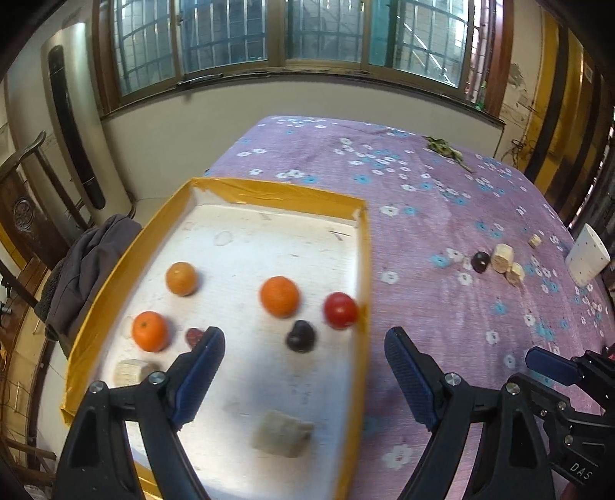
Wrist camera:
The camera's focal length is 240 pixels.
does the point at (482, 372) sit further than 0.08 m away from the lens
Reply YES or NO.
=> YES
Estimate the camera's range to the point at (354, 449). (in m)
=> about 0.110 m
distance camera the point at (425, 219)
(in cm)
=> about 30.1 cm
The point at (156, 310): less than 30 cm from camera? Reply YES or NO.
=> YES
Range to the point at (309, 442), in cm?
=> about 13.7 cm
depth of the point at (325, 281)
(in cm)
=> about 23.2 cm
